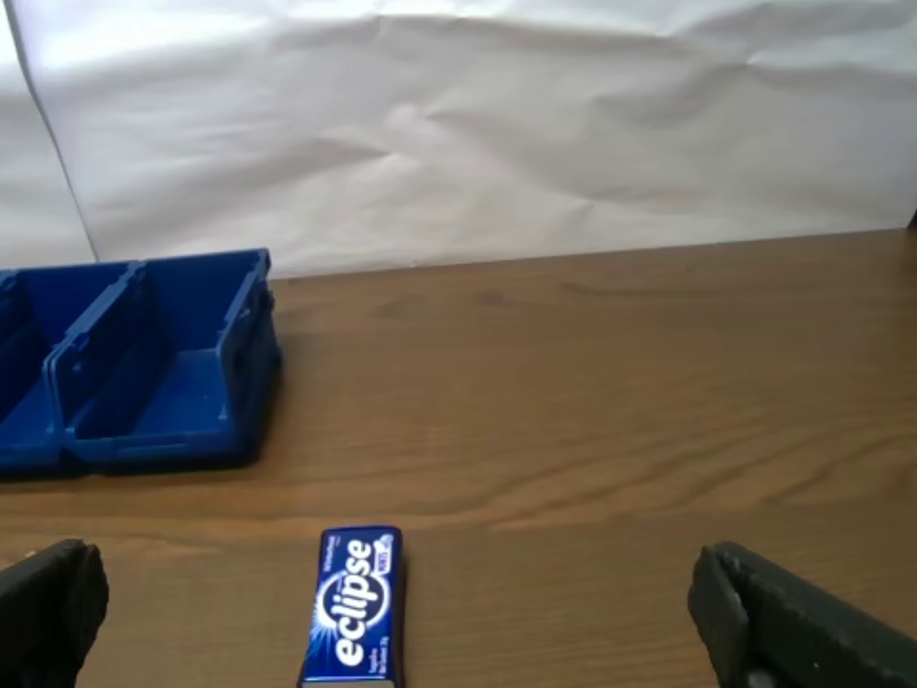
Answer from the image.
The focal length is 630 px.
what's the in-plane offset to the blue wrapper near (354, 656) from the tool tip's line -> left: 2.2 centimeters / down: 14.6 centimeters
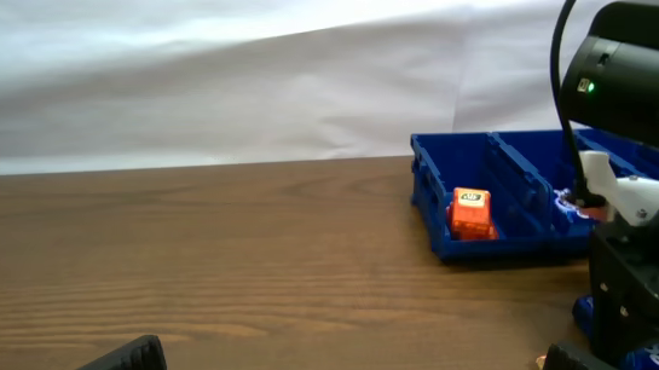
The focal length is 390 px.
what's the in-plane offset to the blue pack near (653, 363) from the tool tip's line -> right: 19.6 centimeters / down: 12.7 centimeters
